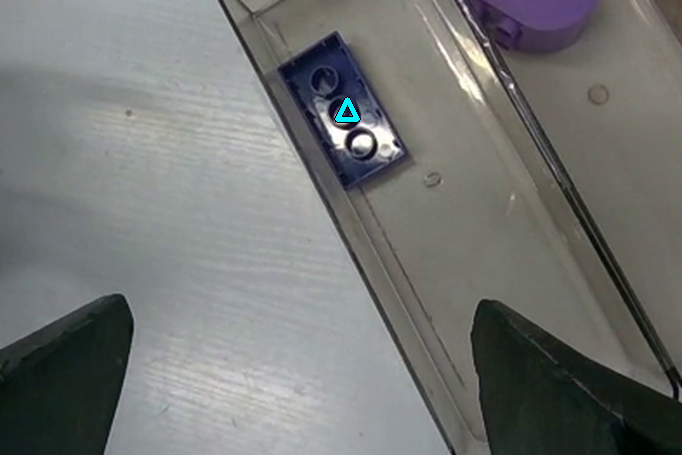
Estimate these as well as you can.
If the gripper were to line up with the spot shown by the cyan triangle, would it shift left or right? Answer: Right
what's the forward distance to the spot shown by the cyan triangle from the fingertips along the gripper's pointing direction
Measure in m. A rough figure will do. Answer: 0.15 meters
